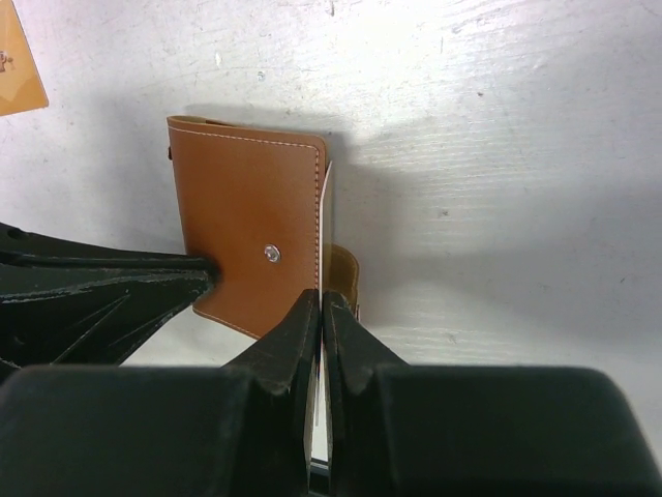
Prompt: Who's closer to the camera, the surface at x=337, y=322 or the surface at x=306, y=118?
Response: The surface at x=337, y=322

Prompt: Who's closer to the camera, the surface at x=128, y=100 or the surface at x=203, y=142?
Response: The surface at x=203, y=142

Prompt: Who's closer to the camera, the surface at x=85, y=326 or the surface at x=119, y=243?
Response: The surface at x=85, y=326

